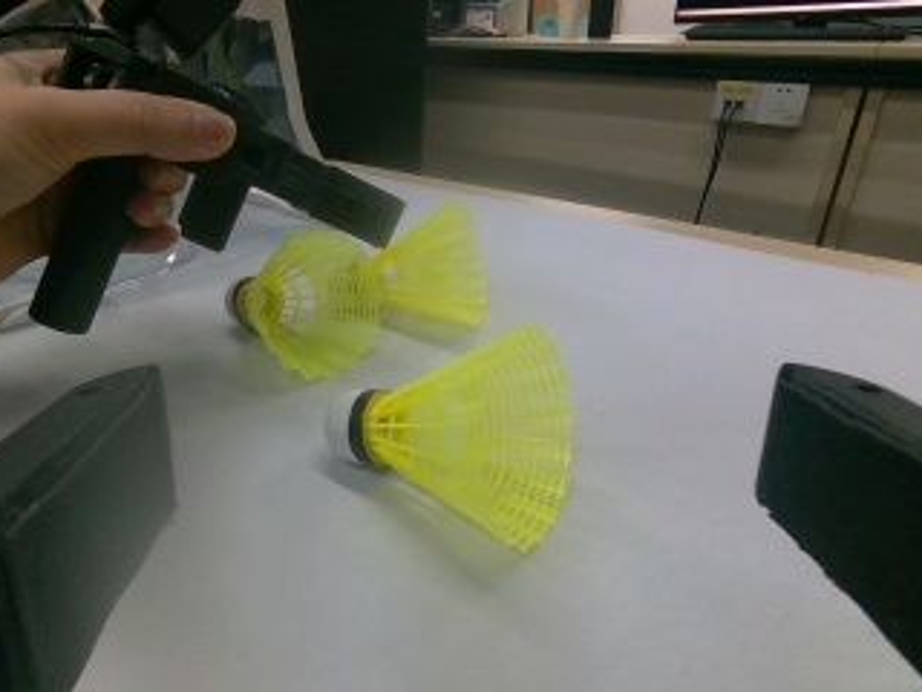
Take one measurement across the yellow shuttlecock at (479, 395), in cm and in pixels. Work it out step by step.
Real size ≈ 5.7 cm
Edge pixels: (428, 492), (513, 331)
Size in pixels = √((513 − 428)² + (492 − 331)²) = 182 px
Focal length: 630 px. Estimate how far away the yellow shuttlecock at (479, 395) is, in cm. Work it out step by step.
Distance = focal length × real size ÷ size in pixels = 630 × 5.7 ÷ 182 = 19.7 cm
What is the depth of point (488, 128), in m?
1.82
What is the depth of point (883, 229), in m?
1.28
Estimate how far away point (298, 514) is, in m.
0.20
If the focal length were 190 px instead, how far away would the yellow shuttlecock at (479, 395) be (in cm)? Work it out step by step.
Distance = focal length × real size ÷ size in pixels = 190 × 5.7 ÷ 182 = 6.0 cm
